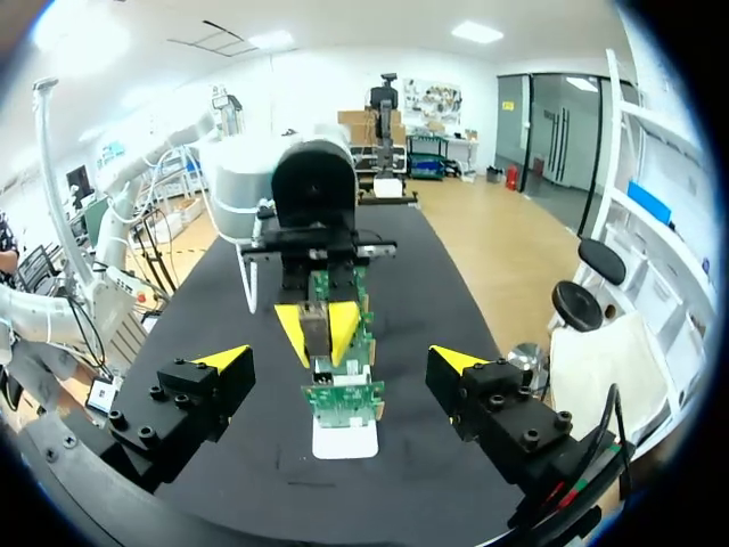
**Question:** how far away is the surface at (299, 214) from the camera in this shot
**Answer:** I'd estimate 0.21 meters.

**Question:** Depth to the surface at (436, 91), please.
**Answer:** About 3.08 meters.

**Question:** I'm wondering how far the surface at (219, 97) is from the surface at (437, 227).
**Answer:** They're about 3.83 meters apart.

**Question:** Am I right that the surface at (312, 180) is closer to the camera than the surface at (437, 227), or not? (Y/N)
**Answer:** Y.

